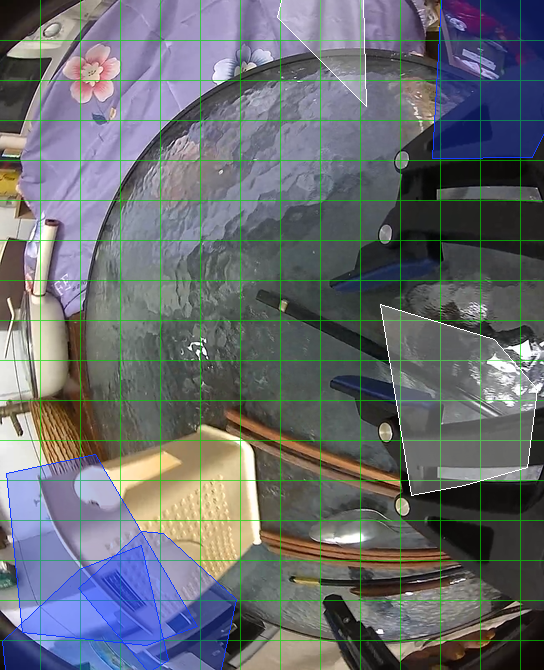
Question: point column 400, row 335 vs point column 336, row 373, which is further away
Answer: point column 336, row 373

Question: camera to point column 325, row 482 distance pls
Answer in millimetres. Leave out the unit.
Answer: 160

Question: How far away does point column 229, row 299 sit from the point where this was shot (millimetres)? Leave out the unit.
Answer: 191

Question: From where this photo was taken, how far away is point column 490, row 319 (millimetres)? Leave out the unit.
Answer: 98

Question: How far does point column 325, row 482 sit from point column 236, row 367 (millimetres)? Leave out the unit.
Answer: 110

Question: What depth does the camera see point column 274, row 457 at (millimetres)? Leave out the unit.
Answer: 183

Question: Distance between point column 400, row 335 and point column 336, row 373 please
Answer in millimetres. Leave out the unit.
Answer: 45

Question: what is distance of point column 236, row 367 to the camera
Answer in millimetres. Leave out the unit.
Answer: 195

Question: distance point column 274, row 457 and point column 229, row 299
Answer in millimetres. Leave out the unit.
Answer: 126

